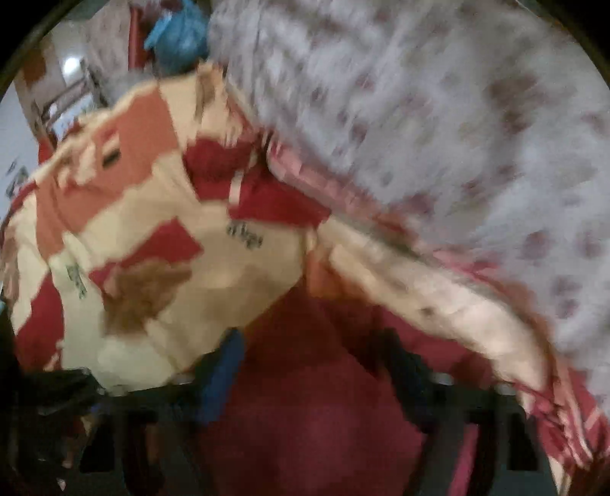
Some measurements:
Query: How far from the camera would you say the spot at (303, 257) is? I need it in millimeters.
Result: Roughly 204 mm.
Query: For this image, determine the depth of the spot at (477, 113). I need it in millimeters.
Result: The spot at (477, 113) sits about 123 mm away.
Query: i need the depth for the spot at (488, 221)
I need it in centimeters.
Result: It's 14.5 cm away.
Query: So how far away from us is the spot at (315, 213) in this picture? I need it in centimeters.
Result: Approximately 22.7 cm.
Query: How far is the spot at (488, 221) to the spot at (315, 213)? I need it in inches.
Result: That's roughly 6.3 in.
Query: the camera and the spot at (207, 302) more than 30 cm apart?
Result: No
